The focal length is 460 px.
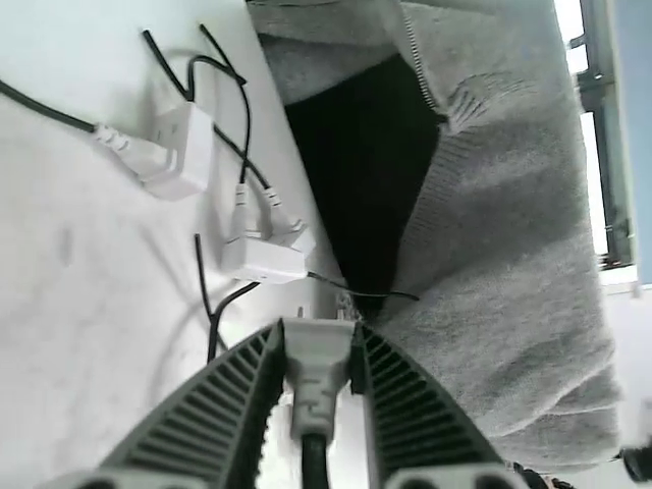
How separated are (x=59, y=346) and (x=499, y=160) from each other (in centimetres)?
30.7

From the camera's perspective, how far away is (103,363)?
0.625 feet

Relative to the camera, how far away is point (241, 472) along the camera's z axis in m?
0.084

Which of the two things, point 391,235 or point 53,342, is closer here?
point 53,342

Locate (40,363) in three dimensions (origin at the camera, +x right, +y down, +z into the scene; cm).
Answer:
(-10.0, 4.4, 16.6)

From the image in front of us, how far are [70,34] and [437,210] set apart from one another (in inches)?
10.87

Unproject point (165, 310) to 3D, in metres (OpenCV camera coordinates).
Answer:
(-0.074, 0.034, 0.225)

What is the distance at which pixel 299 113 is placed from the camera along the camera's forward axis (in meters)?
0.418

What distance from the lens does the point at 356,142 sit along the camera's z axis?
423 mm

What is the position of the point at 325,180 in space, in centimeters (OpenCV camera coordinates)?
(0.7, -5.6, 43.5)

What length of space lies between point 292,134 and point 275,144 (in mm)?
45

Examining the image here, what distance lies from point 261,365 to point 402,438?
0.035m

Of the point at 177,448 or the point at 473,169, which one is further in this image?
the point at 473,169

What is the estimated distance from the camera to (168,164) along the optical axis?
0.219m

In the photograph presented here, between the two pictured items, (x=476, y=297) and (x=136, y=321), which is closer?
(x=136, y=321)

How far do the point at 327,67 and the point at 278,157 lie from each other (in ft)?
0.308

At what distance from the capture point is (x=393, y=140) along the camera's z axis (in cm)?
40.9

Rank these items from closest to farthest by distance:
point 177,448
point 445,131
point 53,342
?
point 177,448, point 53,342, point 445,131

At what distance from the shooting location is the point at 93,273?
0.191 metres

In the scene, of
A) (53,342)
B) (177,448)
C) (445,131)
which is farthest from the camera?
(445,131)

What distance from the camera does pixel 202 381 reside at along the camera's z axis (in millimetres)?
98

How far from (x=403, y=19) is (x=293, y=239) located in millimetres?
173

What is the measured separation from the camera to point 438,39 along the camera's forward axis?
1.055 feet
